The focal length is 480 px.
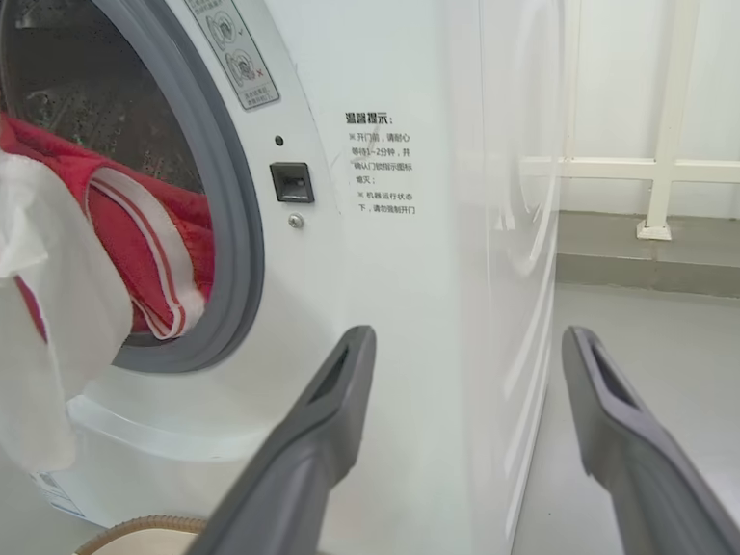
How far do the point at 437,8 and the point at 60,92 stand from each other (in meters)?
0.564

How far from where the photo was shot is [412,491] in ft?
1.104

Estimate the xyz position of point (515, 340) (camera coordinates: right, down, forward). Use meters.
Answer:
(0.129, 0.057, 0.408)

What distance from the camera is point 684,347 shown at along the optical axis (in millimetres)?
795

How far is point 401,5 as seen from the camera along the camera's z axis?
191 millimetres

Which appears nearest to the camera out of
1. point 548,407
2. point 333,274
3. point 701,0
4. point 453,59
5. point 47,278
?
point 453,59

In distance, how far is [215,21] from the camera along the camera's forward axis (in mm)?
254

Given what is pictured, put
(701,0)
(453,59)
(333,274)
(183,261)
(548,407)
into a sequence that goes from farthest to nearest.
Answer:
(701,0), (548,407), (183,261), (333,274), (453,59)

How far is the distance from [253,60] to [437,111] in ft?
0.349

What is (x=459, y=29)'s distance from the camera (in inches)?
7.85

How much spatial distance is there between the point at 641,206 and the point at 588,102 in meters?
0.292

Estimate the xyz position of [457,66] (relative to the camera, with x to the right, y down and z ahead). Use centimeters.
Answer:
(3.7, -9.0, 20.2)

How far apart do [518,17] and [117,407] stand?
1.607ft

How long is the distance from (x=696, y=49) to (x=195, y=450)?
3.884 feet

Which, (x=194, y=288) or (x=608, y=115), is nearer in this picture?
(x=194, y=288)

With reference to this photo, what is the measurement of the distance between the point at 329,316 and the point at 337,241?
5.7 cm

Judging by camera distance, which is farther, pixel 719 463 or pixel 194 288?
pixel 719 463

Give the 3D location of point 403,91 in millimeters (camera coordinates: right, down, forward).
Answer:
(14, -80, 206)

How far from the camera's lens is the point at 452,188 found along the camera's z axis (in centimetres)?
21.8

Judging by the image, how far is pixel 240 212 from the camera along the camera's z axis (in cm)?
30.3

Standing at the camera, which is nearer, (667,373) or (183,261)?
(183,261)

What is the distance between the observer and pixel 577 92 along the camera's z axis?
3.494ft

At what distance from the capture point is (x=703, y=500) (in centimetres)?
5.8
